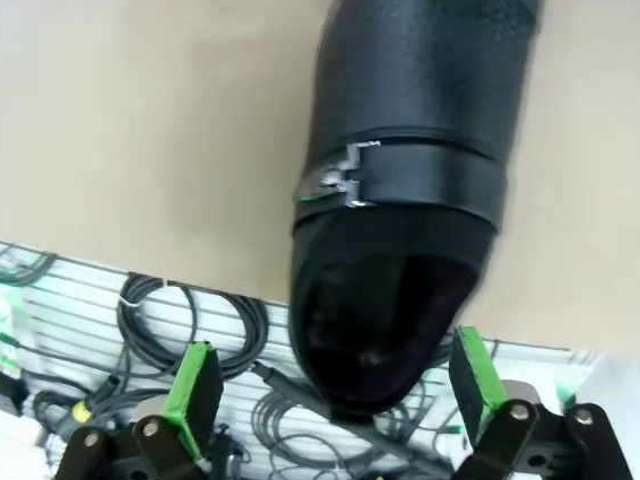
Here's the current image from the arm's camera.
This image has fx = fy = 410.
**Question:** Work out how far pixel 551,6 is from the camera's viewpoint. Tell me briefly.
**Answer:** Its depth is about 16.6cm.

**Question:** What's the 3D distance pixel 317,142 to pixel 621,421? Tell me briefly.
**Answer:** Approximately 183.9cm.

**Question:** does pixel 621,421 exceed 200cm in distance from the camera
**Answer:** nope

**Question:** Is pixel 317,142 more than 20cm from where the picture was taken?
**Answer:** nope

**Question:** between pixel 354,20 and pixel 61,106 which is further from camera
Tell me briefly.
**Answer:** My answer is pixel 61,106.

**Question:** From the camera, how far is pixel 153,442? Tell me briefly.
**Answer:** About 8.5cm from the camera.

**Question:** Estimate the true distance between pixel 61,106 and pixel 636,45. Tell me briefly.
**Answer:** I get 33.8cm.

